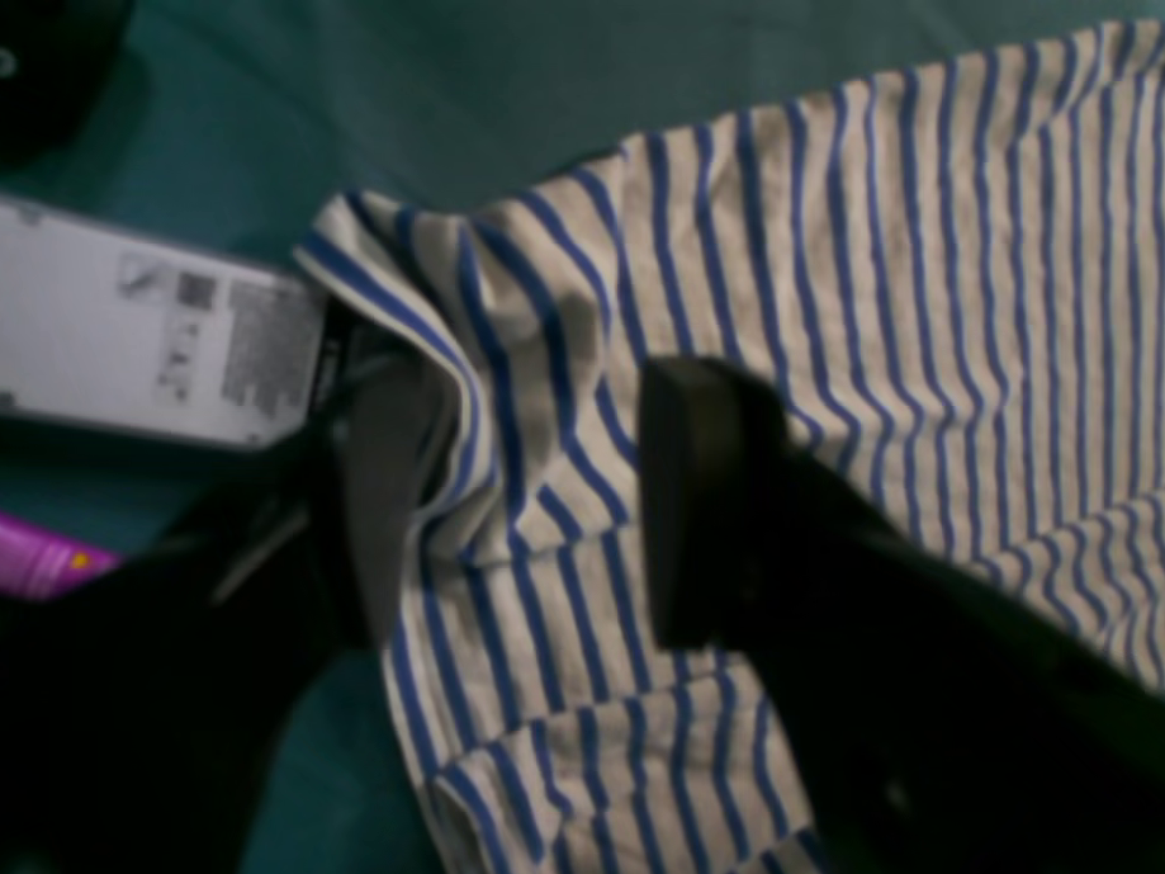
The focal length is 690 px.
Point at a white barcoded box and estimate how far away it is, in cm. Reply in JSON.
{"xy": [43, 331], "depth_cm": 15.7}
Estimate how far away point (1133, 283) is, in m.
0.316
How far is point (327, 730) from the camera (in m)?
0.223
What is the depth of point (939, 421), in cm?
28.6
